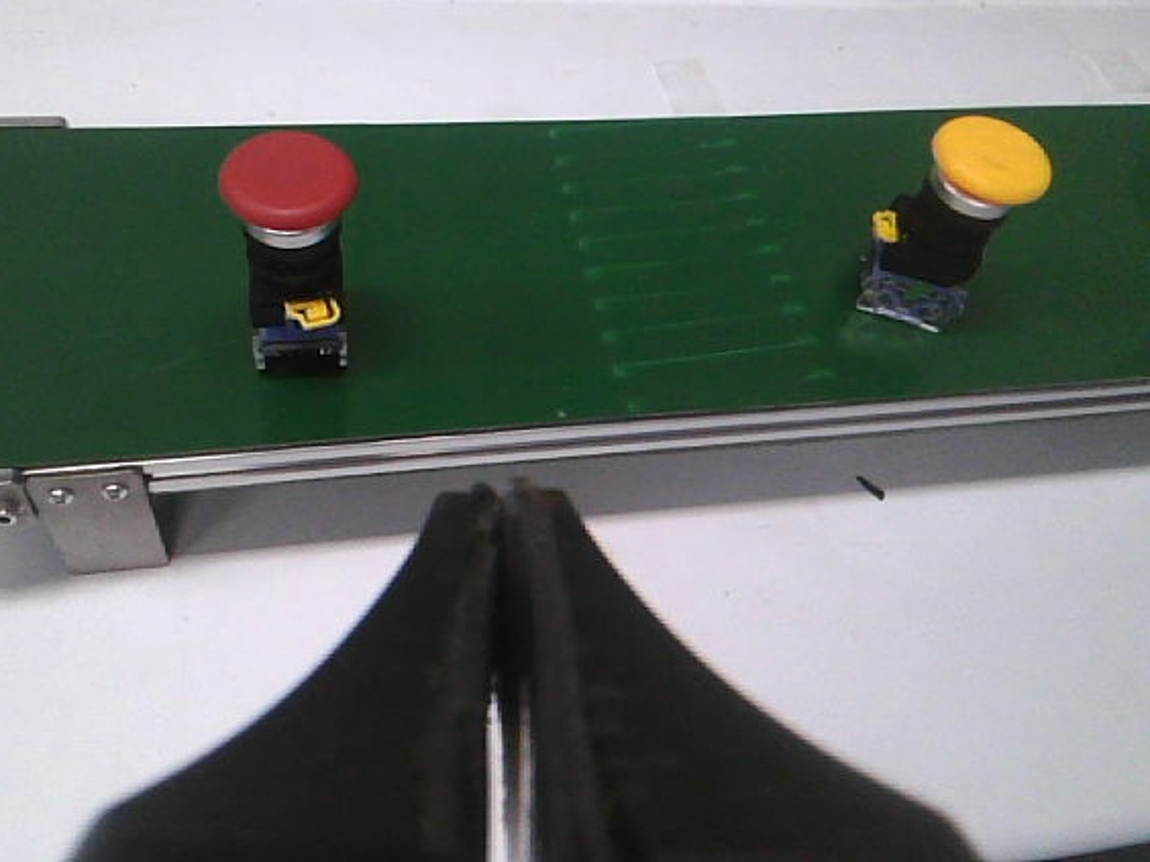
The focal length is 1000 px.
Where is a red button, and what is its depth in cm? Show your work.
Position in the image: (286, 180)
Edge pixels: (219, 180), (355, 180)
Apparent size = 355 - 219 = 136 px
Real size ~ 3.8 cm
Distance = focal length * real size / apparent size = 1000 * 3.8 / 136 = 27.9 cm
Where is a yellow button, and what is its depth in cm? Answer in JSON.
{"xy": [989, 157], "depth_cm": 33.2}
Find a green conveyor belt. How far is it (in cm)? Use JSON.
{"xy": [563, 272], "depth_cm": 37.3}
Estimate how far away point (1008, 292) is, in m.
0.39
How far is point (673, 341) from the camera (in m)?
0.36
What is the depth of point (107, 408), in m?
0.32
